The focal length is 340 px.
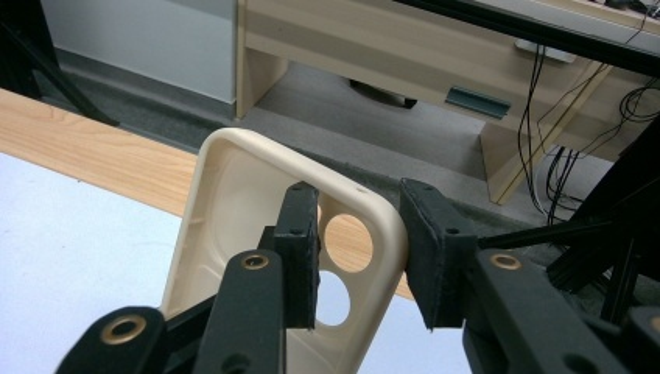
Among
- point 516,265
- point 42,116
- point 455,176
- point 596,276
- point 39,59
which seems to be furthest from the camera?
point 455,176

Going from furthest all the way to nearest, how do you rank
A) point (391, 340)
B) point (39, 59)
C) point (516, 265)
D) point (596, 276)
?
point (39, 59) > point (596, 276) > point (391, 340) > point (516, 265)

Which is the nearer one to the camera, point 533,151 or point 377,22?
point 377,22

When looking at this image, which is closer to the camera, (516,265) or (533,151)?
(516,265)

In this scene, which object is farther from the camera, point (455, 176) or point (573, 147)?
point (455, 176)

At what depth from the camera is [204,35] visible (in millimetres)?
1279

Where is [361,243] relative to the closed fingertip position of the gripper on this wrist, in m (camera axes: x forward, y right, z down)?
(0.206, 0.022, 0.047)

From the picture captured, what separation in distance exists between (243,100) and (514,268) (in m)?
1.514

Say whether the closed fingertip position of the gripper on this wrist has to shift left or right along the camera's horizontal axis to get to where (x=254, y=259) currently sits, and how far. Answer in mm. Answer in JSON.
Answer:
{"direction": "left", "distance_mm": 24}

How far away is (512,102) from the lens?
114.8 centimetres

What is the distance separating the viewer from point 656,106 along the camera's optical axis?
1.035 meters

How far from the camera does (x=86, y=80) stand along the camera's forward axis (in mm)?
1512

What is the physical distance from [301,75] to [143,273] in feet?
6.079

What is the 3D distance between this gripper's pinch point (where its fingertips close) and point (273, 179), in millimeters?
50

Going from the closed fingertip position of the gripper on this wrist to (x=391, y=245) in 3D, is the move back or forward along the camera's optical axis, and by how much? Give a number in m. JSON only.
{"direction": "back", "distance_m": 0.019}

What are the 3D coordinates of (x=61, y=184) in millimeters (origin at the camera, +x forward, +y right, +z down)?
(277, -221, -2)

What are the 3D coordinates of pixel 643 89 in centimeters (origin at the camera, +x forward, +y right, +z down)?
(101.6, 95.1, -29.3)

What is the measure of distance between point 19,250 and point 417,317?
0.933 feet

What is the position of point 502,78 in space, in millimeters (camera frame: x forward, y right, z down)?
(1111, 572, -357)

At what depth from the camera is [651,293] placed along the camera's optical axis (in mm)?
1256

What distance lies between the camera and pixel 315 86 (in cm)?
188.9

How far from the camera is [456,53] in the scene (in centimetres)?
110.3

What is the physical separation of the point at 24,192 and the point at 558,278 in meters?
1.356

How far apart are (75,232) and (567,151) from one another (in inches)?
63.71

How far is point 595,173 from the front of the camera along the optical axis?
61.28 inches

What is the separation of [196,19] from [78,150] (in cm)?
110.5

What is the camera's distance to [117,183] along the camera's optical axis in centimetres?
31.9
